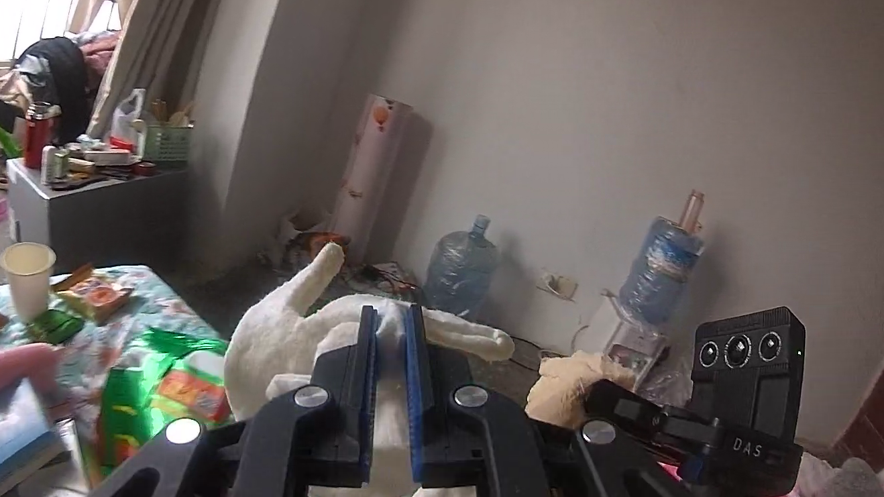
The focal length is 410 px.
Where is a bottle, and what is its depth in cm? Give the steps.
Position in the image: (463, 264)
Endpoints: (432, 253), (493, 273)
Apparent size = √((493 − 432)² + (273 − 253)²) = 64 px
Actual size ≈ 25.2 cm
Depth = focal length × actual size / apparent size = 410 × 25.2 / 64 = 161.4 cm
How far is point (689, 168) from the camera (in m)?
1.388
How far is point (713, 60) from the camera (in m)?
1.259
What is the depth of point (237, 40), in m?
1.276
